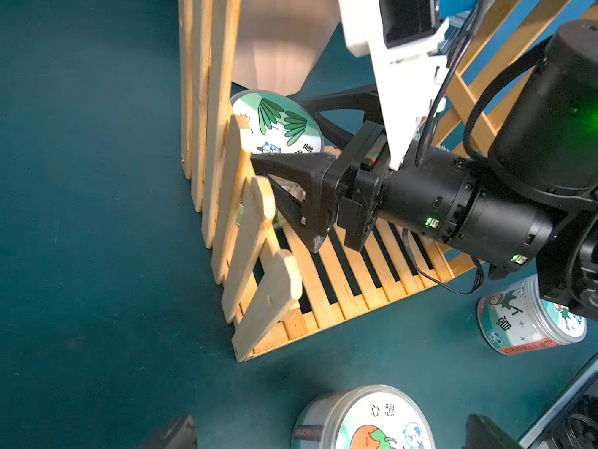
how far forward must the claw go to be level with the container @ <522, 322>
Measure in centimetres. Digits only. 20.1
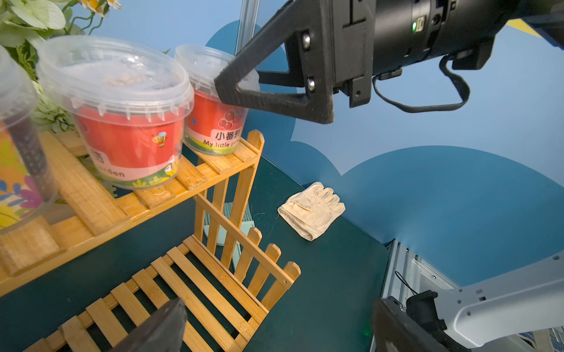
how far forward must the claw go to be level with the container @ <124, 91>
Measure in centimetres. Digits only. 5.1
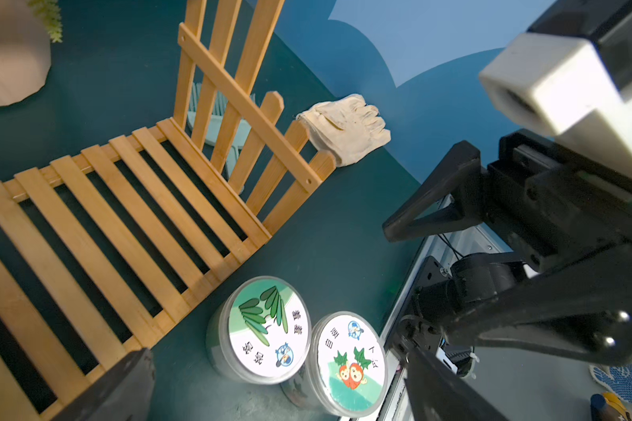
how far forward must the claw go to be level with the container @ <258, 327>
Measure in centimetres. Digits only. 9.6
